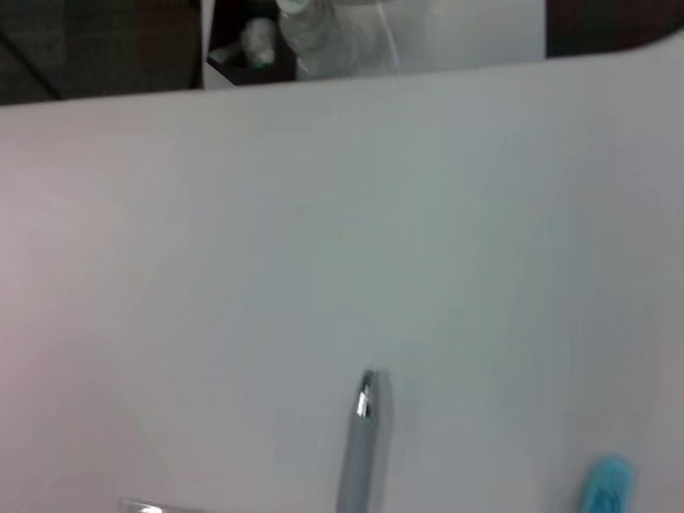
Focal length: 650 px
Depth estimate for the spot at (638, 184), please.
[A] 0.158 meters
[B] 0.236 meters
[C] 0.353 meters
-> B
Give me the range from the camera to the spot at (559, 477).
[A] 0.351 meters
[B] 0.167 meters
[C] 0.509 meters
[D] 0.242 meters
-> D
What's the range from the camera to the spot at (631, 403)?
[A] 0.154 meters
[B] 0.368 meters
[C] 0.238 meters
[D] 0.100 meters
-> C
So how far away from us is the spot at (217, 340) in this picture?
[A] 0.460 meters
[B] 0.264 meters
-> B
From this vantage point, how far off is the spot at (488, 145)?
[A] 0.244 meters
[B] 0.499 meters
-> A
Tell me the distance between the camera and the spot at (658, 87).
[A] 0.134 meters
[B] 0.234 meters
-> B
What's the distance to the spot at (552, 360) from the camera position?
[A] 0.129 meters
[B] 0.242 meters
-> B
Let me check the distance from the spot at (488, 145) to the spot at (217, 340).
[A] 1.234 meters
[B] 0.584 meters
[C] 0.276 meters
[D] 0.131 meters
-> D
